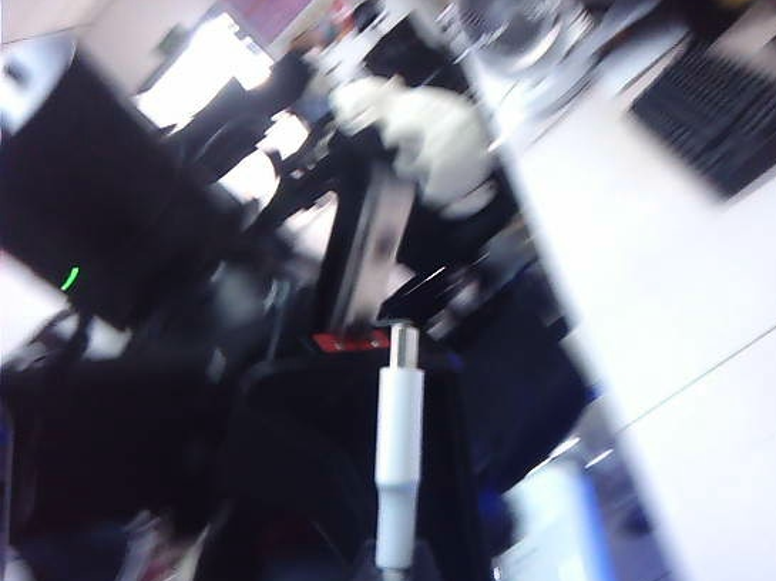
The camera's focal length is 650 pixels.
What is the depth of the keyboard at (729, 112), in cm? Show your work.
Actual span ≈ 12.6 cm
Opposite edges: (685, 160), (764, 75)
Apparent span = √((764 − 685)² + (160 − 75)²) = 116 px
Distance = focal length × actual span / apparent span = 650 × 12.6 / 116 = 70.6 cm
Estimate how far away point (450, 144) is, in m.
2.199
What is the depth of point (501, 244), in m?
1.383
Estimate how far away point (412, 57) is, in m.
4.451
